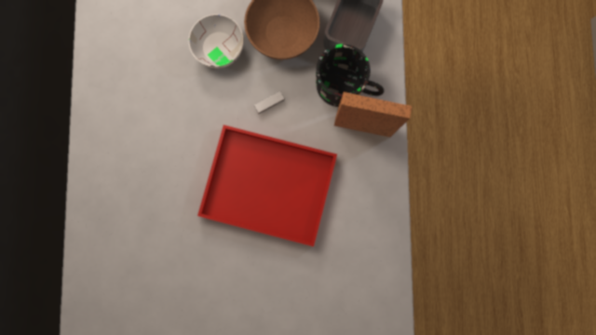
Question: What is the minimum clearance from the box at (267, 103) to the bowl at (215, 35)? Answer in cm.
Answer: 9.1 centimetres

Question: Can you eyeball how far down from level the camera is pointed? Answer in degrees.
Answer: 83°

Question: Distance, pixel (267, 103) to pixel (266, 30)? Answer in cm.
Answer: 15.6 centimetres

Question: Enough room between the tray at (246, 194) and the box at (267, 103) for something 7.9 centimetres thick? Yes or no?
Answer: no

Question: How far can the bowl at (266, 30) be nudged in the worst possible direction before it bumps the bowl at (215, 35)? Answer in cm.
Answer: 0.7 centimetres

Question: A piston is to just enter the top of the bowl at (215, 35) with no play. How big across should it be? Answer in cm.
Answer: 10.3 centimetres

